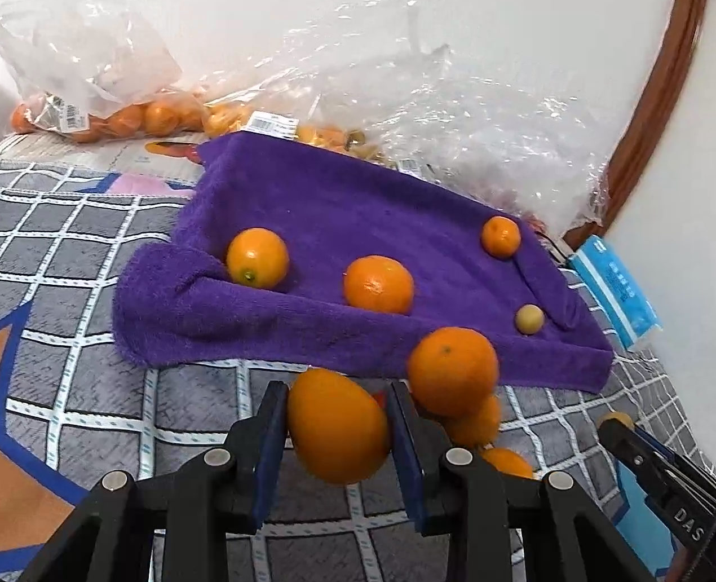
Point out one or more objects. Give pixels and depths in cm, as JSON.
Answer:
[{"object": "purple towel-lined tray", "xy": [342, 205], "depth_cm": 29.6}, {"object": "small yellowish fruit", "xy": [529, 318], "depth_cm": 25.0}]

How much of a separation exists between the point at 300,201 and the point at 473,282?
158 mm

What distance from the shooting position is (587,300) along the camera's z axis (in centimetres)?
36.5

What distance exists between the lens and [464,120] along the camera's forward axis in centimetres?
34.1

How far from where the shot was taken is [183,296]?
120 millimetres

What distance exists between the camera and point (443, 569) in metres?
0.105

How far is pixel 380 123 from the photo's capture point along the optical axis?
0.364 m

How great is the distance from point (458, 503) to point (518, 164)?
0.378m

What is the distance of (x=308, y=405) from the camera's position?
0.102 m

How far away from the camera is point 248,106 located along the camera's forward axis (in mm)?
320

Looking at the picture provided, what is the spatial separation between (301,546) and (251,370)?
0.263ft

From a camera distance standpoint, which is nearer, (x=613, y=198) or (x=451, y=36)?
(x=451, y=36)

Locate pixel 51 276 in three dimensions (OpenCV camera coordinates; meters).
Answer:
(-0.164, -0.010, 0.132)

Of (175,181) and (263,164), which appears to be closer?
(175,181)

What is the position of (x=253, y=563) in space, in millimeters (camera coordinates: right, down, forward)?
(-34, 91, 86)

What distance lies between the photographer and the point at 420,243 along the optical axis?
29.8 centimetres

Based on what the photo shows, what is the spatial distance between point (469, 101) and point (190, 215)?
1.052 feet

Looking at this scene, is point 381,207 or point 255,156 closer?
point 255,156
